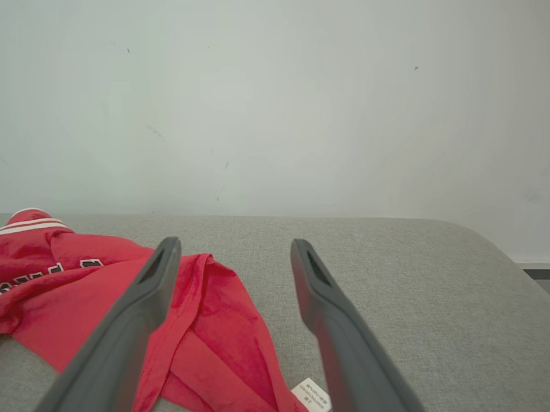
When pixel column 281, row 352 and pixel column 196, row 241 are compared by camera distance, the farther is pixel column 196, row 241.
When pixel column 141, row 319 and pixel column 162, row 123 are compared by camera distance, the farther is pixel column 162, row 123.
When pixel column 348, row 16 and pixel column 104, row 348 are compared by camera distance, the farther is pixel column 348, row 16.
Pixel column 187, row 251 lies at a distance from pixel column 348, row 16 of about 0.503 metres.
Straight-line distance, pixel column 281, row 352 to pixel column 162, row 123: 0.554 metres.
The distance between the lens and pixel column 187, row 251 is 0.344 metres.
